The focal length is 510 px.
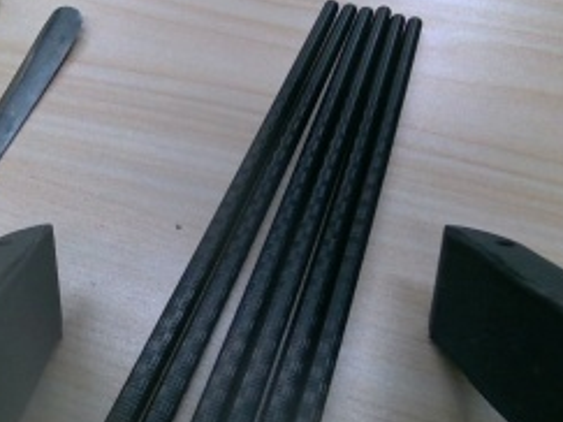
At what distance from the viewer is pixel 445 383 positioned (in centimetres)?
10.4

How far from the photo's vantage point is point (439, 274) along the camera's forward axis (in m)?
0.093

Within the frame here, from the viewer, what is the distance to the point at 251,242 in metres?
0.113

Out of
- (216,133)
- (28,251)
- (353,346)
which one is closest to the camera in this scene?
(28,251)

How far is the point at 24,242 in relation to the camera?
2.99 inches

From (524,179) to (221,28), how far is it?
0.090 meters

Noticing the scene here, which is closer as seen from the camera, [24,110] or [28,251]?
[28,251]

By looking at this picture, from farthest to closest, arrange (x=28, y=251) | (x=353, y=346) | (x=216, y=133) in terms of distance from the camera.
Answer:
(x=216, y=133), (x=353, y=346), (x=28, y=251)

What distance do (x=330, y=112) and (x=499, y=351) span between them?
2.87 inches

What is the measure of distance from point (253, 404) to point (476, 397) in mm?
44

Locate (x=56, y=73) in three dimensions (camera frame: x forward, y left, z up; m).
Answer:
(0.132, 0.062, 0.038)

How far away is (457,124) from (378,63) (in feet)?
0.087

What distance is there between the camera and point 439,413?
3.98 inches

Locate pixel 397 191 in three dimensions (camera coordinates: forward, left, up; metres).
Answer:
(0.126, -0.027, 0.005)

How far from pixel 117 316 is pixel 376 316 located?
0.178 feet

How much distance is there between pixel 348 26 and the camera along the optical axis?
152mm

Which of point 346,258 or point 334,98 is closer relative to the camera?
point 346,258

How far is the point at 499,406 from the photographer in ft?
0.259

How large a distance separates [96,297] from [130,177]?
0.031 metres

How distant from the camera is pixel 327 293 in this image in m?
0.107

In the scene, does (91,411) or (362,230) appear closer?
(91,411)

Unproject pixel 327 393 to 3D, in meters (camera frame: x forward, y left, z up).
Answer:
(0.098, -0.009, -0.035)

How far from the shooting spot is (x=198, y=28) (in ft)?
0.482
